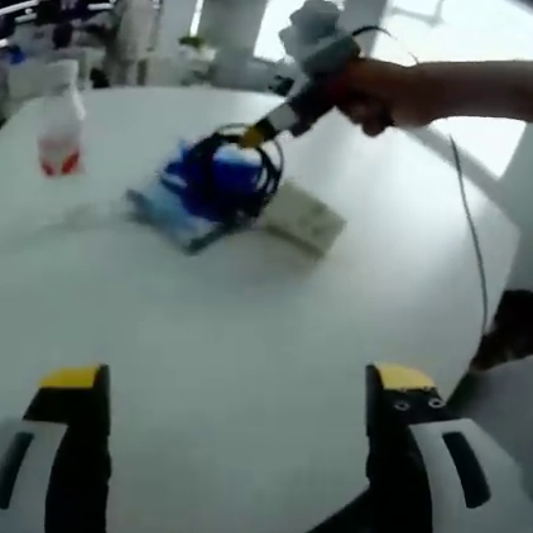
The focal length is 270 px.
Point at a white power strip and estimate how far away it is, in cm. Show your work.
Position in the image: (294, 212)
Opposite edges: (272, 199), (334, 241)
Size in pixels = sqrt((334 - 272)^2 + (241 - 199)^2) = 75 px
Actual size ≈ 8.4 cm
Distance from the camera = focal length * actual size / size in pixels = 270 * 8.4 / 75 = 30.2 cm
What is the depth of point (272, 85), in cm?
210.3
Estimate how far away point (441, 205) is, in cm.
60.3
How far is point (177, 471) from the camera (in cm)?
12.8
